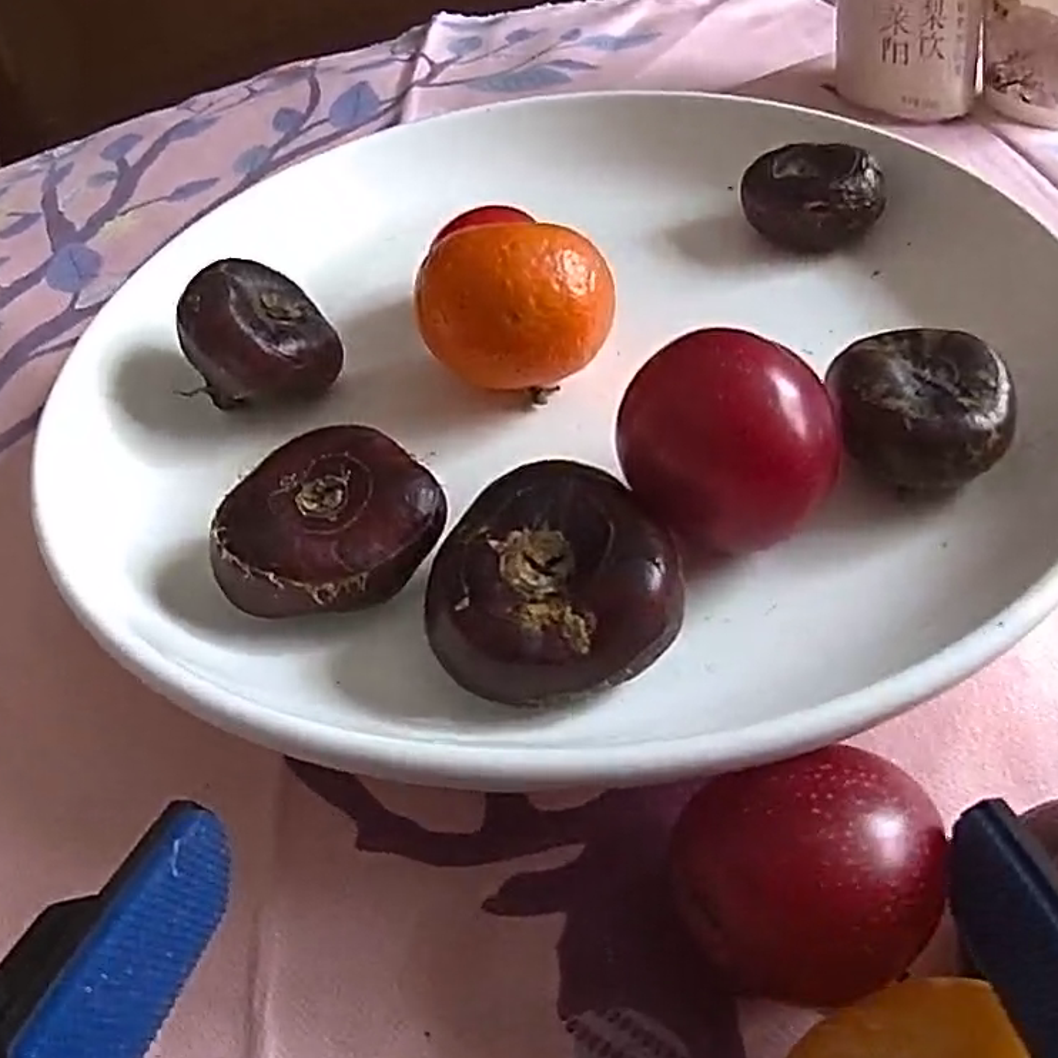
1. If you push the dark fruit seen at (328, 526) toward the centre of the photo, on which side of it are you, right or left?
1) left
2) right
1
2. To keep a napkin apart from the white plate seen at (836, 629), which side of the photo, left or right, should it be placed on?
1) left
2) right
1
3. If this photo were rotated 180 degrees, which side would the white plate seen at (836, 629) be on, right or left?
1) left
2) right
1
